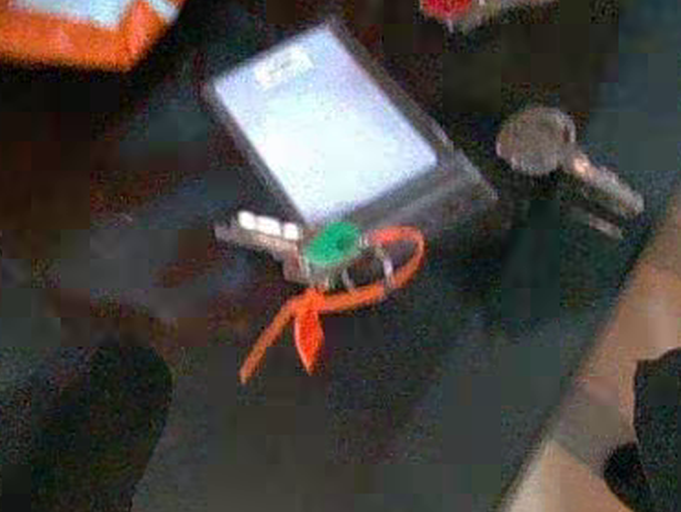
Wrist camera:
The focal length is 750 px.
quick q: the silver key located at column 555, row 155 under 58 cm from the cam? Return a boolean.
True
What's the distance to point column 426, row 413 from the camera position? Reply in plain English.
21.7 cm from the camera.
Distance from camera: which is greater, point column 175, row 39 or point column 384, row 292? Reply in plain English.
I'd go with point column 175, row 39.
What distance is point column 612, row 263 from the camera at? Reply in plain English.
About 23.3 cm from the camera.
depth from camera for point column 353, row 219
Reply in plain English.
That's 24.2 cm.
Range to point column 147, row 421? Reply in plain English.
Somewhere near 9.4 cm.
